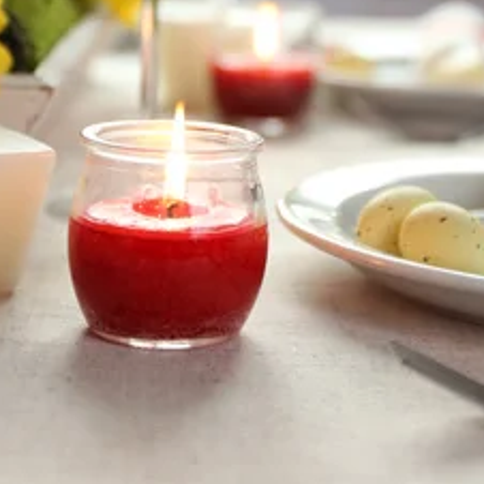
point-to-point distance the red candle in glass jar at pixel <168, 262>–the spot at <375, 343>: 8.6 cm
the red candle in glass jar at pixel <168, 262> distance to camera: 98.3 cm
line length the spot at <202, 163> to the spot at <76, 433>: 12.8 cm
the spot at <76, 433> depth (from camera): 91.3 cm
